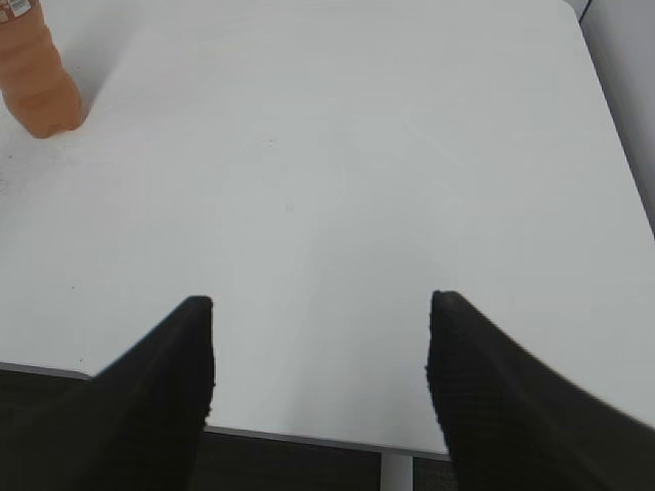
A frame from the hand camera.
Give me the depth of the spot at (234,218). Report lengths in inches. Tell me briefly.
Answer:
The spot at (234,218) sits 17.2in from the camera.
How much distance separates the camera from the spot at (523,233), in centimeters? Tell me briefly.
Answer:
From the lens, the spot at (523,233) is about 44.9cm away.
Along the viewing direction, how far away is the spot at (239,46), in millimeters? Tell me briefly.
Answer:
The estimated depth of the spot at (239,46) from the camera is 571mm.
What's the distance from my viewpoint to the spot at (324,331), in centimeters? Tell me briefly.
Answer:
The z-distance from the camera to the spot at (324,331) is 38.3cm.
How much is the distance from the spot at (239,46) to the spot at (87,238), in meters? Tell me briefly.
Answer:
Measured in 3D, the distance from the spot at (239,46) to the spot at (87,238) is 0.283m.
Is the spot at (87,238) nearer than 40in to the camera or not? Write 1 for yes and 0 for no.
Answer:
1
